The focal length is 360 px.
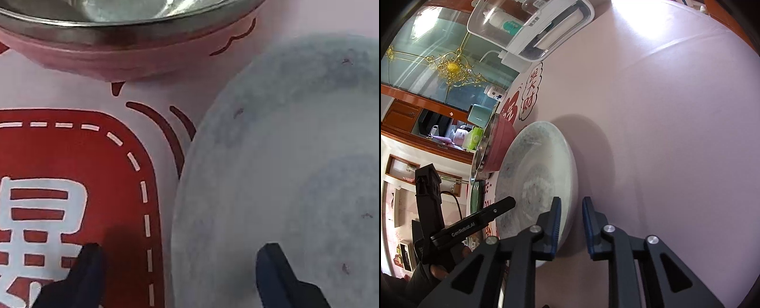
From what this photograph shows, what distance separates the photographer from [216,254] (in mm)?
120

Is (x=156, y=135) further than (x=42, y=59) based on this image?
Yes

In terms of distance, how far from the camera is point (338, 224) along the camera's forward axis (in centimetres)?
13.5

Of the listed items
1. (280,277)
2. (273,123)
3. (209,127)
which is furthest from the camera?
(273,123)

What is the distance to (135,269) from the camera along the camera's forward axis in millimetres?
128

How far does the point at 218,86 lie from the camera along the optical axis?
15.5 centimetres

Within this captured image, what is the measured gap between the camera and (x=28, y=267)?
0.401 feet

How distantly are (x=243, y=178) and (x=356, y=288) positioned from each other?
0.068 meters

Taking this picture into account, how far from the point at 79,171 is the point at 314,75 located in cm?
10.3

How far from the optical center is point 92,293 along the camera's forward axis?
97 millimetres

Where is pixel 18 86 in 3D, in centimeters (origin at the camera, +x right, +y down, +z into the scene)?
(-7.6, -3.1, 14.4)

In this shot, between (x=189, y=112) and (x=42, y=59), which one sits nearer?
(x=42, y=59)

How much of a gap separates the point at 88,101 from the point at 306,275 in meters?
0.114

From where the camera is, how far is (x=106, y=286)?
125 mm

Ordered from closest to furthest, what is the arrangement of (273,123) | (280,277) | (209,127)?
(280,277) < (209,127) < (273,123)

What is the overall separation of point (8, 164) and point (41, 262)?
4.3 cm

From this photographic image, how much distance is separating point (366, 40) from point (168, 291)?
0.135m

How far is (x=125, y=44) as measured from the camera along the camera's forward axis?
8.8 cm

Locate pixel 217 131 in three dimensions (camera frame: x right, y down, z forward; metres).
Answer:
(0.009, -0.008, 0.118)

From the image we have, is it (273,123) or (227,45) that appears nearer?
(273,123)

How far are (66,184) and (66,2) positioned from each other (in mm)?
75

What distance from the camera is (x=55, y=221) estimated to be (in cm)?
12.9

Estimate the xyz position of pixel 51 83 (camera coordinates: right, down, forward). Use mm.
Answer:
(-60, -31, 146)
